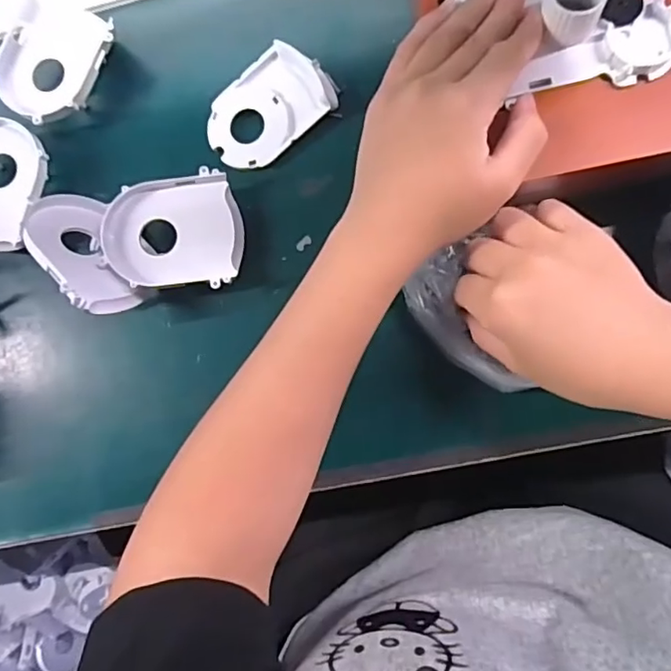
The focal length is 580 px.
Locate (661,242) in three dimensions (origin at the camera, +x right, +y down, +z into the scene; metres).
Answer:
(0.181, -0.051, 0.319)

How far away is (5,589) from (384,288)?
54.8 centimetres

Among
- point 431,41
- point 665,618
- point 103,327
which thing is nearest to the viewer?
point 665,618

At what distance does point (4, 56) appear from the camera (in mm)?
374

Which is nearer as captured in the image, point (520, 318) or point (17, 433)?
point (520, 318)

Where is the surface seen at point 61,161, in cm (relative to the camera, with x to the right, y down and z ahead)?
(-18.8, -11.9, 39.5)

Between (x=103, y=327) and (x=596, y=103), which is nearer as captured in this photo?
(x=596, y=103)

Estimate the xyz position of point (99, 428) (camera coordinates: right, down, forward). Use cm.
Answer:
(-15.6, 6.1, 37.9)

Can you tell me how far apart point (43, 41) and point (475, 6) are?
281 mm

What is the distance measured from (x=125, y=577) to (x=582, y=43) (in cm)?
34.7

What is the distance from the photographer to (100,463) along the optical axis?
374mm

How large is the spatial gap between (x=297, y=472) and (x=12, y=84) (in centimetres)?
31.2

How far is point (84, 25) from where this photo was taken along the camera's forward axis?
0.39 m

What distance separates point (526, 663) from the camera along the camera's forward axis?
0.870 feet

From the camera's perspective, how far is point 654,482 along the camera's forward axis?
502 mm

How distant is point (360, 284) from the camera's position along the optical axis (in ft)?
0.91

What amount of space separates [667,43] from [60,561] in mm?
640

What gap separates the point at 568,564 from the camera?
321mm

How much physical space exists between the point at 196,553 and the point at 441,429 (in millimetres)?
157

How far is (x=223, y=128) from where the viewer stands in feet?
1.23

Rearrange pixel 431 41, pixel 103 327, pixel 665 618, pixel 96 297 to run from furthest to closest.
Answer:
pixel 103 327 > pixel 96 297 > pixel 431 41 > pixel 665 618

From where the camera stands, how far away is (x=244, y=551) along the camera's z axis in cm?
29.4

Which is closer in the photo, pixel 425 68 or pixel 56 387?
pixel 425 68
